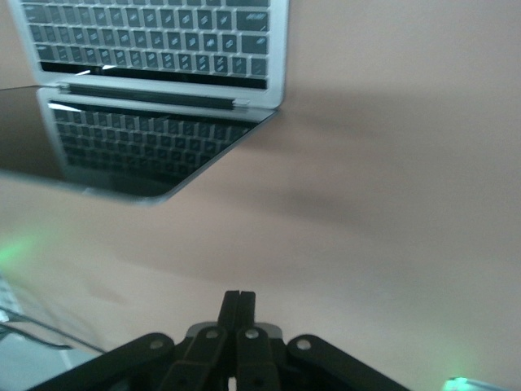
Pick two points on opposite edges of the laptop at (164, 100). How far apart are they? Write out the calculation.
Physical size ≈ 25.3 cm
Edges: (37, 100), (282, 100)
Apparent size = 282 - 37 = 245 px
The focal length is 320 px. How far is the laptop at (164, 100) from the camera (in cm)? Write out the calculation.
Distance from the camera = focal length × physical size / apparent size = 320 × 25.3 / 245 = 33.0 cm
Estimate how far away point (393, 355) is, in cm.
42.4
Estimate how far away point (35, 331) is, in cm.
72.6
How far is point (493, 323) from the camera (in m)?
0.355
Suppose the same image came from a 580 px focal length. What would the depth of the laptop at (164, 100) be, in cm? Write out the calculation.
Distance from the camera = focal length × physical size / apparent size = 580 × 25.3 / 245 = 59.9 cm
